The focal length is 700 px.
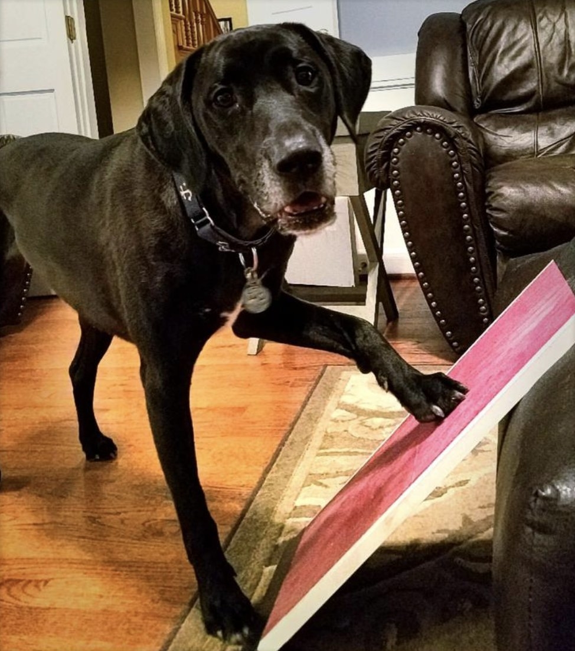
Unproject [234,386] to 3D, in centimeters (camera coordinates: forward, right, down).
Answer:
(218, -17, 19)

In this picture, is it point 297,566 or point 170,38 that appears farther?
point 170,38

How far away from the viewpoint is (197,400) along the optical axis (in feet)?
6.86

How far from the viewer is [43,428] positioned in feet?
6.50

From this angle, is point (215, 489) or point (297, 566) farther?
point (215, 489)

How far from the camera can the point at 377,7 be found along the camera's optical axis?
10.6 ft

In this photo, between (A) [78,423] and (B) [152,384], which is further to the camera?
(A) [78,423]

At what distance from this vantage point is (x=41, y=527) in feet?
4.82

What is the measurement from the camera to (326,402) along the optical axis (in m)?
1.96

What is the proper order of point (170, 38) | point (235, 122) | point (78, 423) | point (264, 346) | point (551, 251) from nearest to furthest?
1. point (235, 122)
2. point (551, 251)
3. point (78, 423)
4. point (264, 346)
5. point (170, 38)

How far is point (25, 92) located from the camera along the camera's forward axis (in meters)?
3.41

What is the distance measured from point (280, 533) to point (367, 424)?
52 cm

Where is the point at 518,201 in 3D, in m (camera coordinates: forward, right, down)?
(1.88, 0.62, -0.34)

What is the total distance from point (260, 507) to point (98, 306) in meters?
0.53

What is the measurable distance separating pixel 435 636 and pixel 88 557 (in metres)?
0.68

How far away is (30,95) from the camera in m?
3.40

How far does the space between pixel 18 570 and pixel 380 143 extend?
58.2 inches

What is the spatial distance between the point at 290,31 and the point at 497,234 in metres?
1.03

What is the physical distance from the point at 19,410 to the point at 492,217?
1.51m

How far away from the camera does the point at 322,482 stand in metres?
1.52

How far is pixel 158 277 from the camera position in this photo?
43.5 inches

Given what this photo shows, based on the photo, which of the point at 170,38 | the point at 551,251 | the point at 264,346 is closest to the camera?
the point at 551,251

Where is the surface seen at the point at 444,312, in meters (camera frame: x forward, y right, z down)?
(2.14, 0.48, -0.04)
